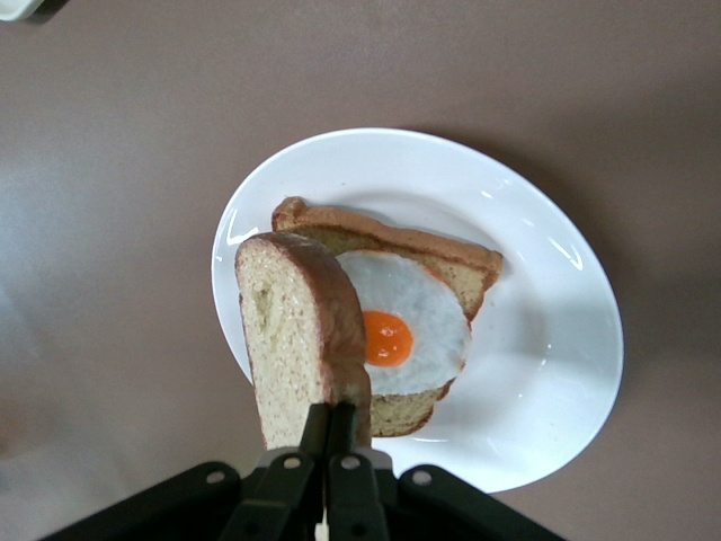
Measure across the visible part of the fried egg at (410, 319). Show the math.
Physical size ≈ 6.6 cm
Edge pixels: (393, 254), (428, 389)
Size in the image = √((428 - 393)² + (389 - 254)²) = 139 px
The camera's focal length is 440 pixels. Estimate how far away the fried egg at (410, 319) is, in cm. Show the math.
Depth = focal length × physical size / size in the image = 440 × 6.6 / 139 = 20.9 cm
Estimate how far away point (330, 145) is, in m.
0.20
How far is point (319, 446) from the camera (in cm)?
12.9
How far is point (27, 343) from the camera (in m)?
0.47
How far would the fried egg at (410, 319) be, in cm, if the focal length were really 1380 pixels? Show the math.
Depth = focal length × physical size / size in the image = 1380 × 6.6 / 139 = 65.5 cm
